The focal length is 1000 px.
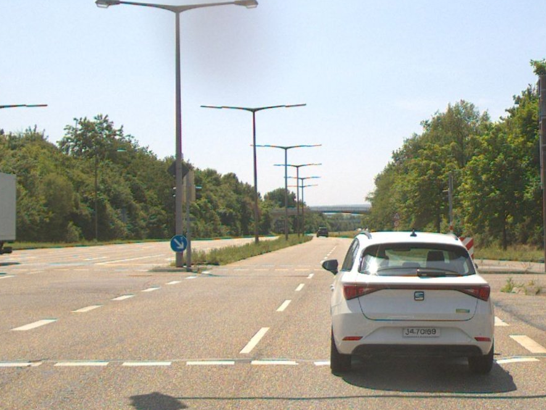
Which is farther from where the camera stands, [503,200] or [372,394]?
[503,200]

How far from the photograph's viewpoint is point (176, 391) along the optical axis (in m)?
9.36

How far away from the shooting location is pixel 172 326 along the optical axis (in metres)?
15.5

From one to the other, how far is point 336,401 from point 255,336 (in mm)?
5179

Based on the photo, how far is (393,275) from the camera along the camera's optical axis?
31.6 feet

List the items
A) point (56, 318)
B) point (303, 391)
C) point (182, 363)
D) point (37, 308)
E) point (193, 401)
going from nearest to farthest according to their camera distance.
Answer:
point (193, 401), point (303, 391), point (182, 363), point (56, 318), point (37, 308)

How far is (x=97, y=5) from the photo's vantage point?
1420 inches

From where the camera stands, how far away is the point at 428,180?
6615 cm

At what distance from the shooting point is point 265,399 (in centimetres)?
887

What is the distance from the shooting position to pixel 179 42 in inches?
1413

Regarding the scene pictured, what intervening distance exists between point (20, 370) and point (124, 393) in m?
1.93

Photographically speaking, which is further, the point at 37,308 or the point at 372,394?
the point at 37,308

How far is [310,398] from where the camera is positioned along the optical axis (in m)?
9.06

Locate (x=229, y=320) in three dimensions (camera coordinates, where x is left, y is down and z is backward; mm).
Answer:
(696, 1806, -16589)

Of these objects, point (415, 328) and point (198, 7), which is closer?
point (415, 328)

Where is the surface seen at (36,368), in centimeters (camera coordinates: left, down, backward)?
(253, 167, -1109)

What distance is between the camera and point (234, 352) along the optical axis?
12.2 metres

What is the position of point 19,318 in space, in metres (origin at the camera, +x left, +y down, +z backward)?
(4.14, 1.79, -17.05)

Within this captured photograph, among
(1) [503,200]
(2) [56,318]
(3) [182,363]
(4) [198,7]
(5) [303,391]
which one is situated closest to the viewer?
(5) [303,391]

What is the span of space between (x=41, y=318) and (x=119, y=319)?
53.2 inches

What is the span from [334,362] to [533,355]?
2.54 meters

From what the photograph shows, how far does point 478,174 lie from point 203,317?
43750mm

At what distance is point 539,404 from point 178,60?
93.9 feet
